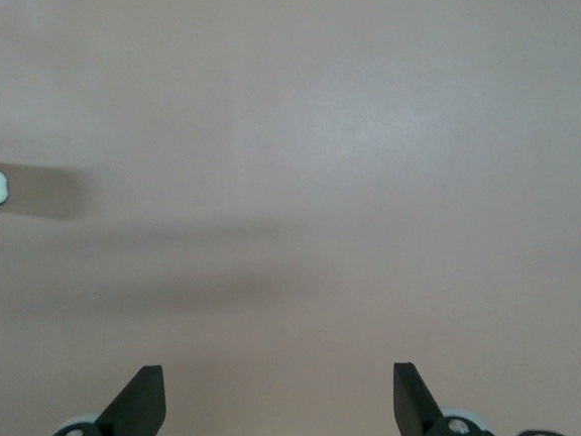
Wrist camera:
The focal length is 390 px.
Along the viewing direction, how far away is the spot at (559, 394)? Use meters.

Around 0.637 meters.

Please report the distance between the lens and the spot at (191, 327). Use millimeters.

Around 646 millimeters.

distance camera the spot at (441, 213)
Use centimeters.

Around 60.5 centimeters.

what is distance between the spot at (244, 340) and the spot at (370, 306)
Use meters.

Around 0.216 meters.

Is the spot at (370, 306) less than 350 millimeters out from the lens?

Nope.

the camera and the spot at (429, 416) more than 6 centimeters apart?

Yep.

